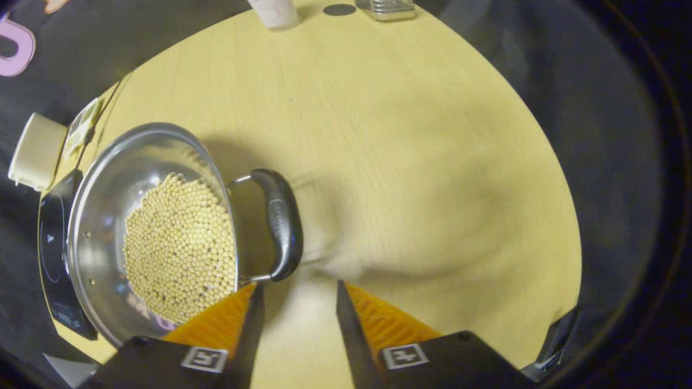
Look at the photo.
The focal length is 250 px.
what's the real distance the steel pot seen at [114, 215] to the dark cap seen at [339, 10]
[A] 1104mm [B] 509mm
B
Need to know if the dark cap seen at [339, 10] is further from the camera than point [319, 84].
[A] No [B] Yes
B
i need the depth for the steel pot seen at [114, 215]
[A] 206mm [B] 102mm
A
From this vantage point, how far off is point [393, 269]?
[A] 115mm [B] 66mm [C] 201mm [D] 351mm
C
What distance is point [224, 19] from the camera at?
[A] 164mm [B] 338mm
B
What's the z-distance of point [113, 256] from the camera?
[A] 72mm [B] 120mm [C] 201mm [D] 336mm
C
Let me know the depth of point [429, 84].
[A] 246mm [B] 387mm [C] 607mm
A
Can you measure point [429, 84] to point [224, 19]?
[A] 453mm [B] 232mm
A
